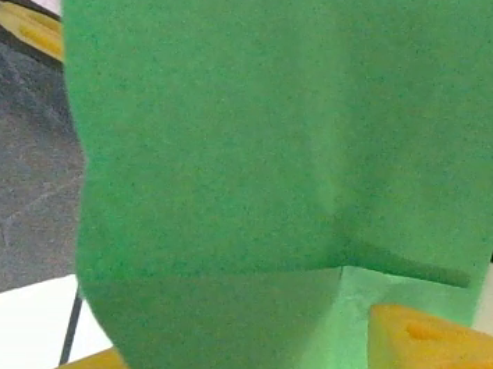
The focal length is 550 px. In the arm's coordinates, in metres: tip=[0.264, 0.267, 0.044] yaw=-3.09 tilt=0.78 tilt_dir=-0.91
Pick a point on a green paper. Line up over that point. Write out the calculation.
Green paper: pixel (358, 70)
Where the gripper would land: (330, 324)
Gap right in the image ≈ 0.006 m
Gap up in the image ≈ 0.048 m
Image right, in the arm's axes = (cos(yaw), sin(yaw)) = (cos(-3.09), sin(-3.09)) = (-0.999, -0.052)
Image up, in the arm's axes = (-sin(yaw), cos(yaw)) = (0.052, -0.999)
Move = gap right × image right + gap up × image up = 0.006 × (-0.999, -0.052) + 0.048 × (0.052, -0.999) = (-0.003, -0.048) m
Target = tip + move = (0.264, 0.267) + (-0.003, -0.048) = (0.261, 0.219) m
Length of the move = √((-0.003)² + (-0.048)²) = 0.048 m
Already lined up (within 0.02 m)? 0.048 ≥ 0.02, so no
